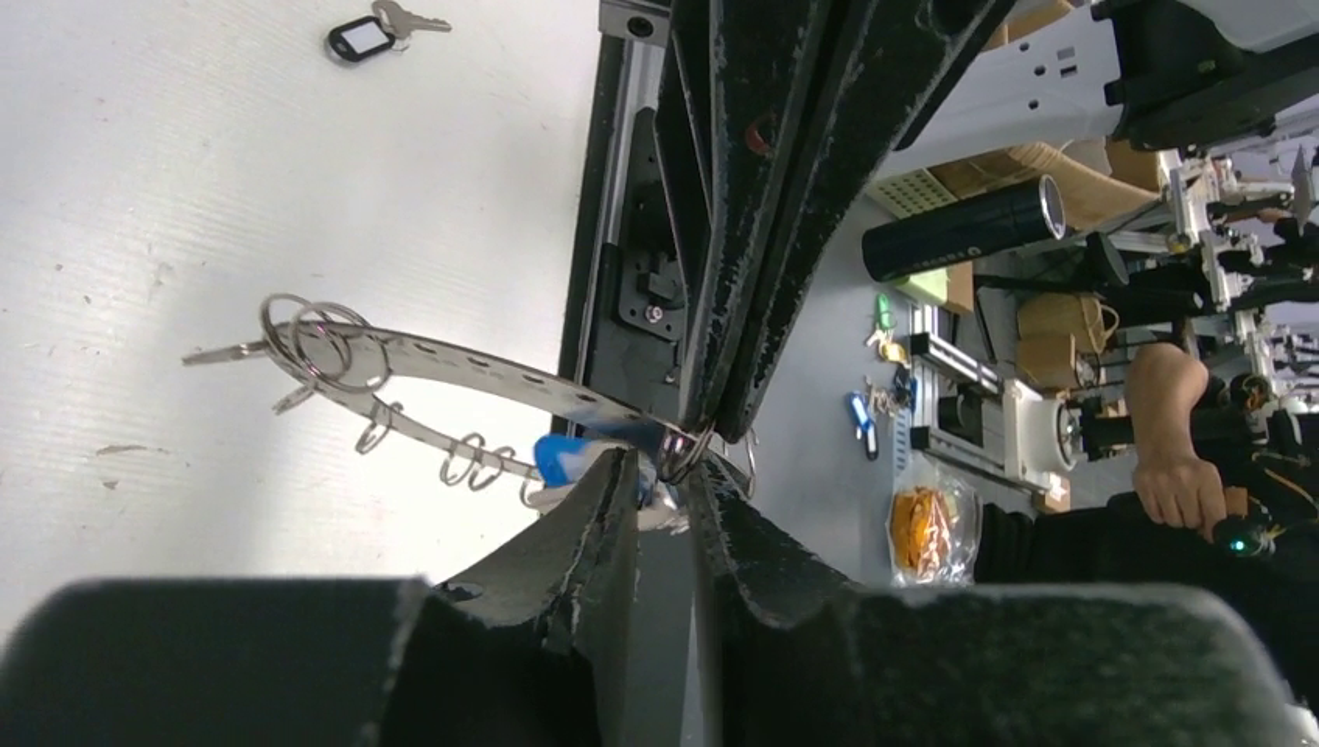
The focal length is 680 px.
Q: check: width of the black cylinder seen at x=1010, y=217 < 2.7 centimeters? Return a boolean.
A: False
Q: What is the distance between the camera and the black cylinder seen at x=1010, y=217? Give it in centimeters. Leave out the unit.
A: 71.5
